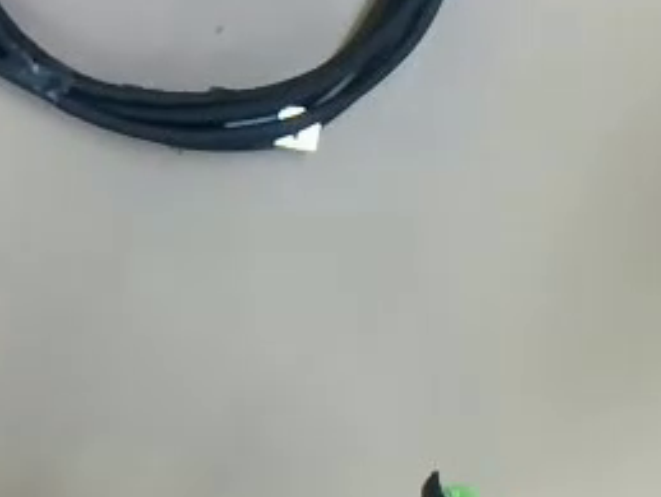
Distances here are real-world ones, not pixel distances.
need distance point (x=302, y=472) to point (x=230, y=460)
2.4 centimetres.
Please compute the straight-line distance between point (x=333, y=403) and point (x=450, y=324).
4.5 centimetres.
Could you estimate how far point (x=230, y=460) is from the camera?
28.9 centimetres.
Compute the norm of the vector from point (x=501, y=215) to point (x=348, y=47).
7.3 centimetres.
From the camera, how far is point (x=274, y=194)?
27.6 centimetres.
